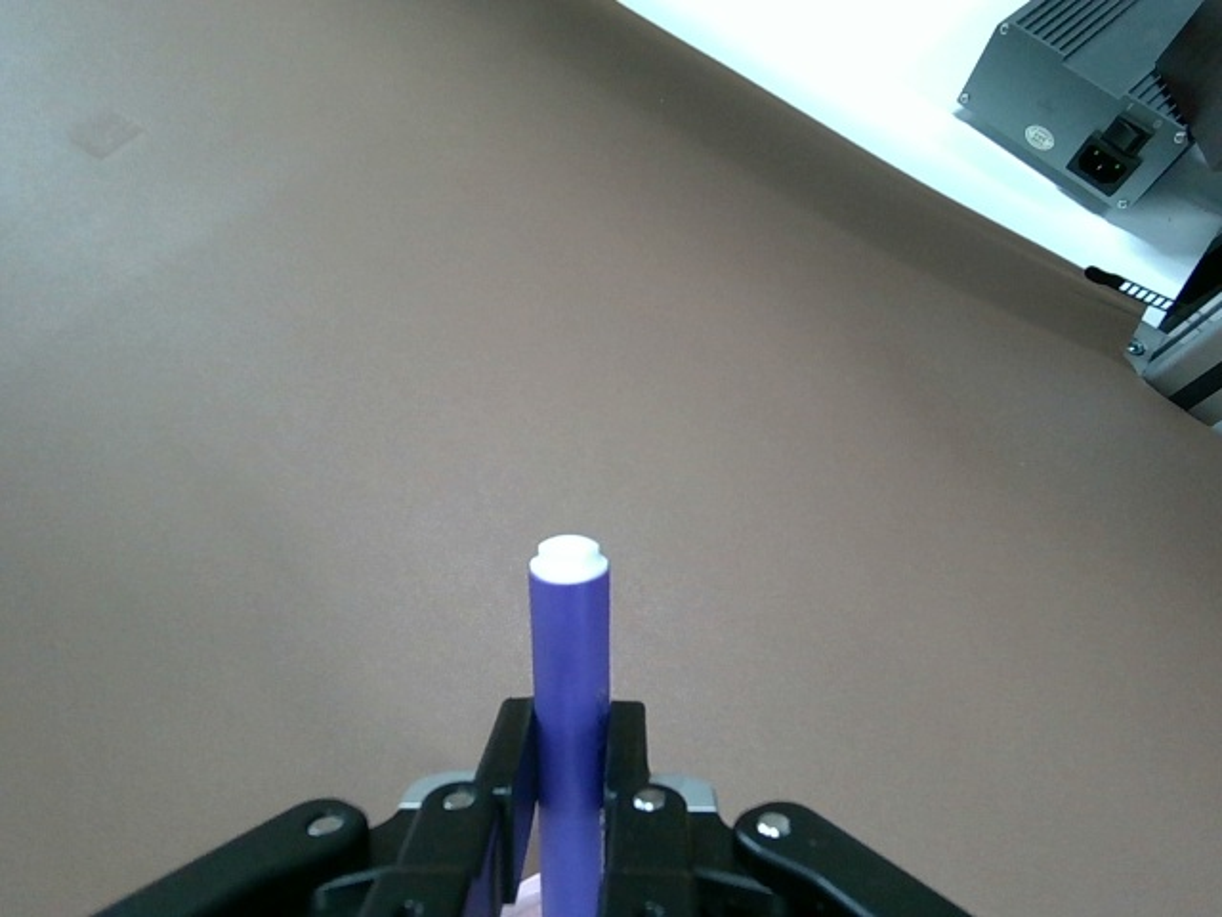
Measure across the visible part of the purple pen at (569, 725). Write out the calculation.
Physical size ≈ 1.5 cm
Endpoints: (533, 725), (606, 725)
Size in the image = 606 - 533 = 73 px
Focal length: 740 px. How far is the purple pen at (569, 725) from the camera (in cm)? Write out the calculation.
Distance = focal length × physical size / size in the image = 740 × 1.5 / 73 = 15.2 cm
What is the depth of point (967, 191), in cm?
42.0
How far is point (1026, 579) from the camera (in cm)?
31.0
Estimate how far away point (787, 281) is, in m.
0.372
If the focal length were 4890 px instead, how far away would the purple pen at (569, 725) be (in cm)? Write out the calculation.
Distance = focal length × physical size / size in the image = 4890 × 1.5 / 73 = 100.5 cm
